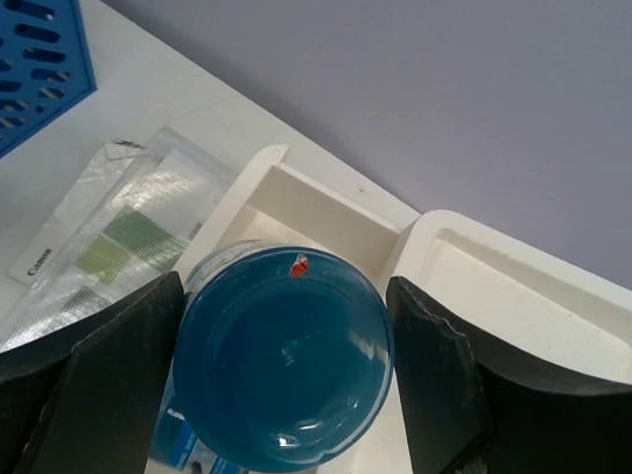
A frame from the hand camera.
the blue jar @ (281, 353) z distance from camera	12.0 cm.
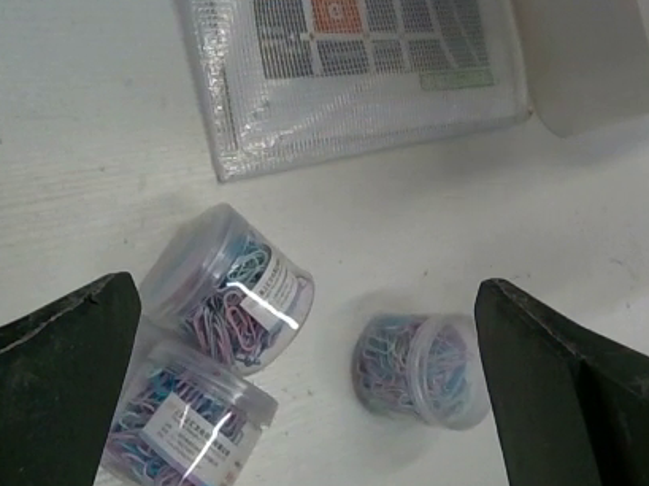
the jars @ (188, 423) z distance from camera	23.9 cm.
